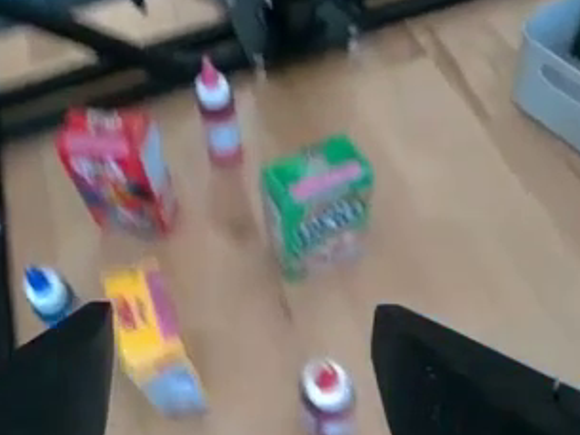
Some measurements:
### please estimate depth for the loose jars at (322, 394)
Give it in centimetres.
39.2 cm

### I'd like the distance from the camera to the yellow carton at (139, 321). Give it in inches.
15.3 in

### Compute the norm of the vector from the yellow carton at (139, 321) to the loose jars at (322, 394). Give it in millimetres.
124 mm

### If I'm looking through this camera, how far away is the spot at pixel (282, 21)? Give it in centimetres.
66.4 cm

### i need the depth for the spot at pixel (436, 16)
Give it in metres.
0.719 m

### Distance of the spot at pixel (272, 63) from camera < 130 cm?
yep

